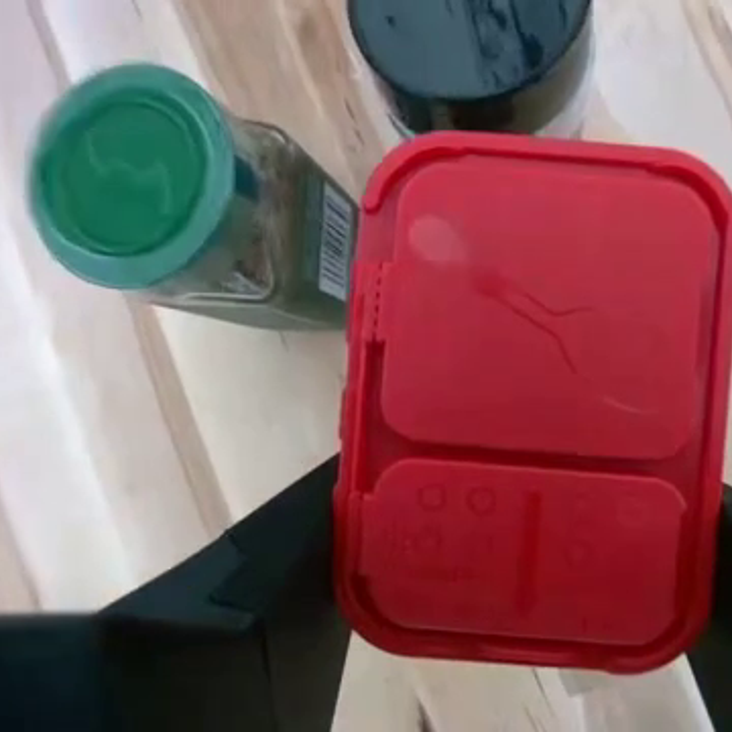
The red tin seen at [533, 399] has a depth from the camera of 79 mm.
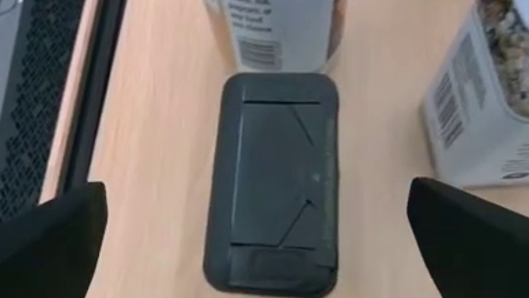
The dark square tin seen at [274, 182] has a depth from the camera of 107 mm.
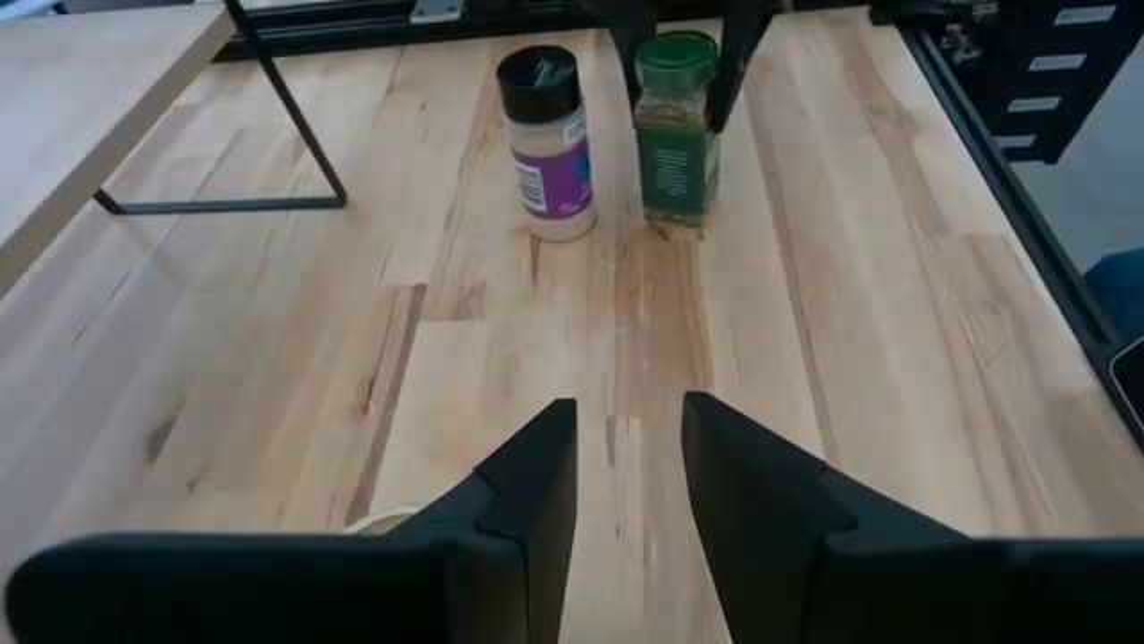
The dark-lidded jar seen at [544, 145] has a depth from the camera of 326 mm.
